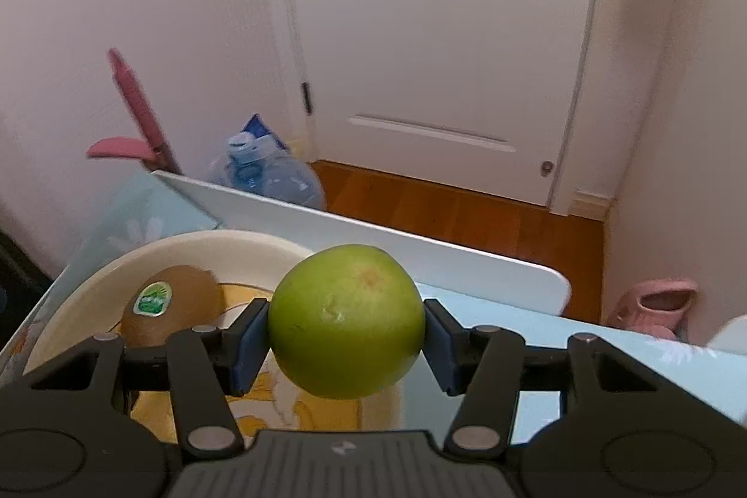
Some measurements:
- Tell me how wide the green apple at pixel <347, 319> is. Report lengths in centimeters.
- Somewhere near 4.5 cm.
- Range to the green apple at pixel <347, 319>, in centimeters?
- 11.2 cm.
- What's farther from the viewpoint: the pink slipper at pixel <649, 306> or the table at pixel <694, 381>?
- The pink slipper is the farther one.
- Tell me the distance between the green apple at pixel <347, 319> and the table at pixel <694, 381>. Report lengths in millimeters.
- I'd say 219 mm.
